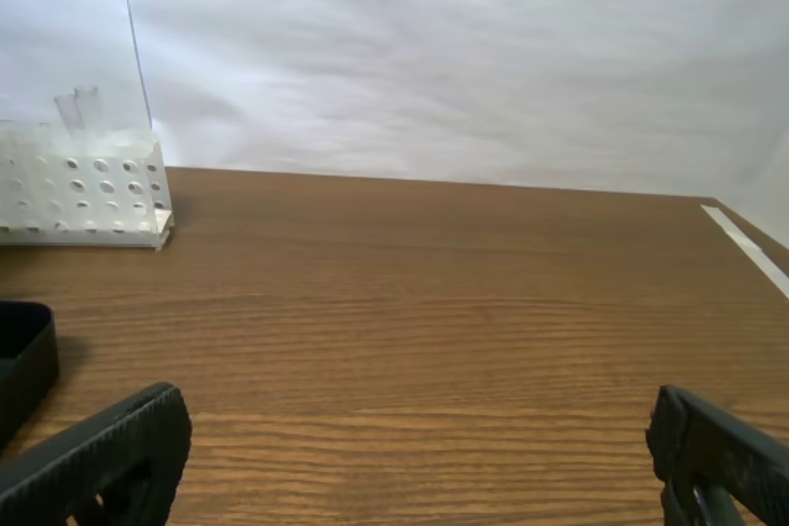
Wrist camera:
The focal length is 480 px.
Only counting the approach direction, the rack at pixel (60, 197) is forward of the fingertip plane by 301 mm.
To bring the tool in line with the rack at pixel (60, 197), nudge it left.
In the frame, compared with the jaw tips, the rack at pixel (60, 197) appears higher.
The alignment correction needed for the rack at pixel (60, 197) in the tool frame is 306 mm left and 64 mm down.
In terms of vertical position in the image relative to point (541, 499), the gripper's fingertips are further up.
